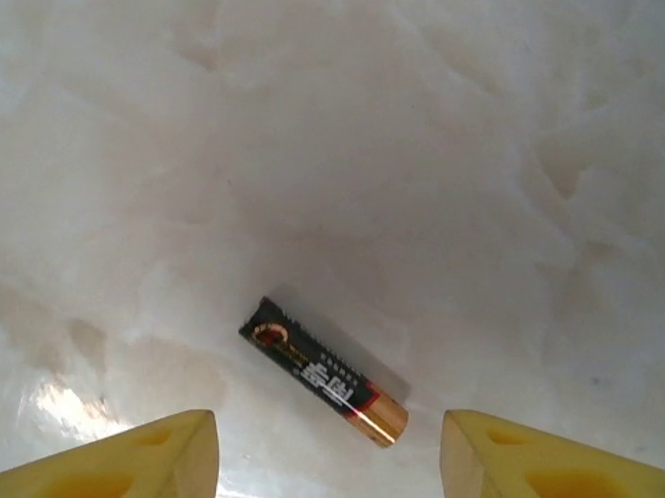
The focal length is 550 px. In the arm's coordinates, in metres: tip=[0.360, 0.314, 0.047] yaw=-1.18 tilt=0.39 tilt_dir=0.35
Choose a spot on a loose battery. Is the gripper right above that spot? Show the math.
Loose battery: pixel (327, 372)
Going straight down, the gripper lands at: (327, 384)
Gap right in the image ≈ 0.000 m
Gap up in the image ≈ 0.003 m
Image right, in the arm's axes = (cos(yaw), sin(yaw)) = (cos(-1.18), sin(-1.18)) = (0.381, -0.925)
Image up, in the arm's axes = (-sin(yaw), cos(yaw)) = (0.925, 0.381)
Move = gap right × image right + gap up × image up = 0.000 × (0.381, -0.925) + 0.003 × (0.925, 0.381) = (0.003, 0.001) m
Target = tip + move = (0.360, 0.314) + (0.003, 0.001) = (0.363, 0.315) m
Length of the move = √(0.003² + 0.001²) = 0.003 m
Lined up (within 0.02 m)? 0.003 < 0.02, so yes
